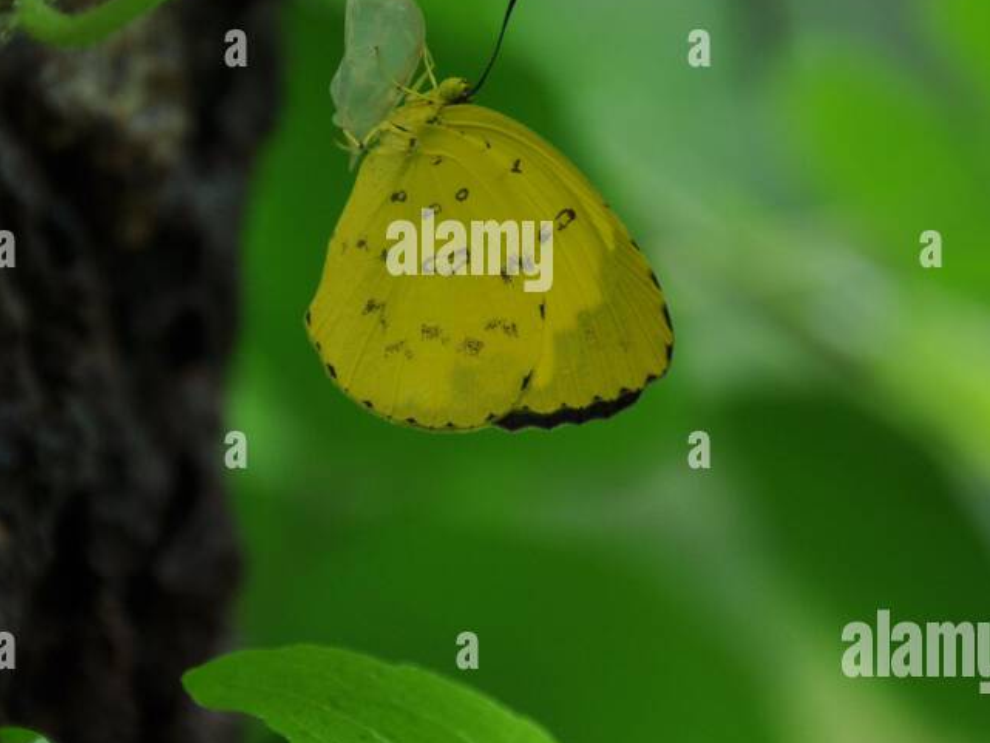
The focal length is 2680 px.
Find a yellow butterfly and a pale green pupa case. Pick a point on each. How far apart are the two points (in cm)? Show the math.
Yellow butterfly: pixel (481, 278), depth ≈ 19.5 cm
Pale green pupa case: pixel (374, 27), depth ≈ 19.3 cm
Gap in the image plane ≈ 2.0 cm
Depth gap = 19.5 − 19.3 = 0.2 cm
Distance = √(gap in the image plane² + depth gap²) = √(2.0² + 0.2²) = 2.0 cm
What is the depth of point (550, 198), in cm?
20.0
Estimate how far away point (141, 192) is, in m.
0.22
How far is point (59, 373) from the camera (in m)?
0.21
